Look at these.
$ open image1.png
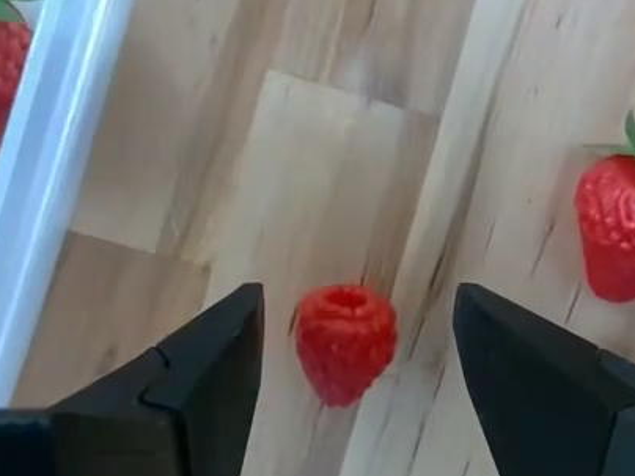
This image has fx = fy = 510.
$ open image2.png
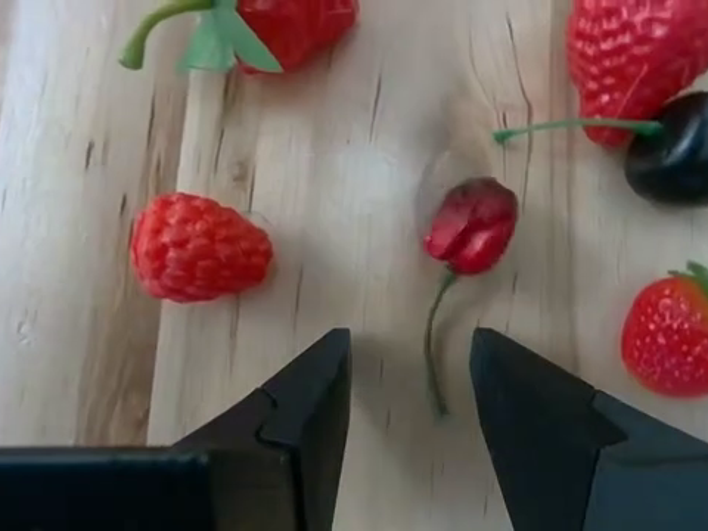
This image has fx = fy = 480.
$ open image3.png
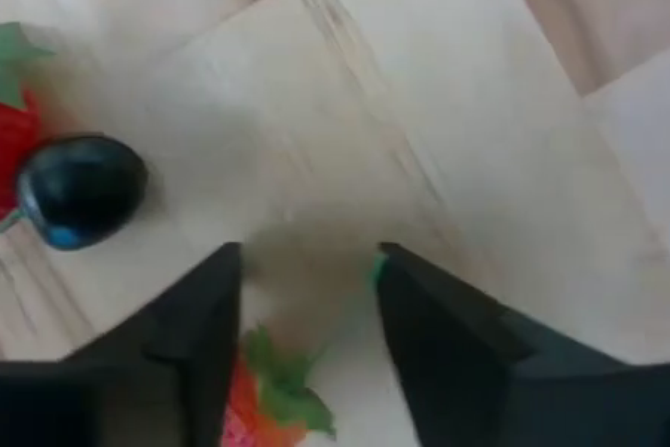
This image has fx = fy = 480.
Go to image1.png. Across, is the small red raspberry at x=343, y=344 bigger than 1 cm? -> yep
